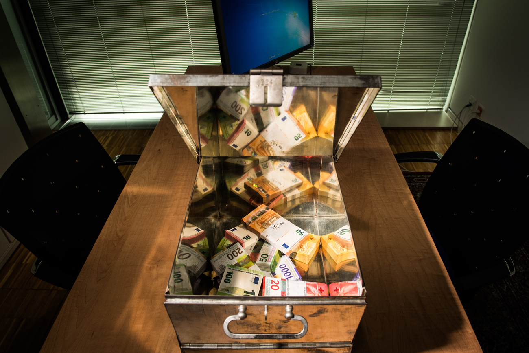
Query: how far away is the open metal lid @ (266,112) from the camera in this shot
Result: Its depth is about 0.841 m.
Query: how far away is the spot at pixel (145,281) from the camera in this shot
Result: Its depth is about 0.854 m.
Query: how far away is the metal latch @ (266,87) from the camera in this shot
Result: Its depth is about 0.730 m.
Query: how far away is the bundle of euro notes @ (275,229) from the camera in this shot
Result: Its depth is about 0.951 m.
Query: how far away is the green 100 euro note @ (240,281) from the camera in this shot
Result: Its depth is about 0.839 m.
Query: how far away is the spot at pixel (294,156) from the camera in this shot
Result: Its depth is about 0.987 m.
